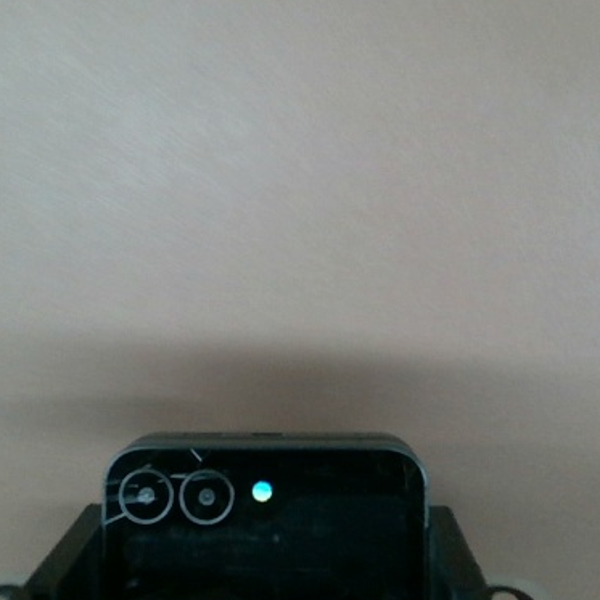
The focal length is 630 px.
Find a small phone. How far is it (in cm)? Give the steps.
Position in the image: (264, 552)
Opposite edges: (103, 552), (427, 552)
Size in pixels = 427 − 103 = 324 px
Actual size ≈ 6.8 cm
Depth = focal length × actual size ÷ size in pixels = 630 × 6.8 ÷ 324 = 13.2 cm
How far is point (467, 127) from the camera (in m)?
0.22
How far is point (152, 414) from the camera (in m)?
0.21
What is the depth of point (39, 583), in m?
0.12
